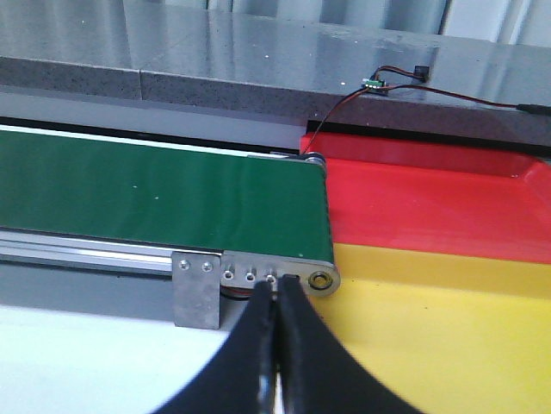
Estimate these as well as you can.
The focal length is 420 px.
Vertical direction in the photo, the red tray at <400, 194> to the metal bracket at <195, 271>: down.
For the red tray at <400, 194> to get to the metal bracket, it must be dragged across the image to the left.
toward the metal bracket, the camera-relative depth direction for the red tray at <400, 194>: closer
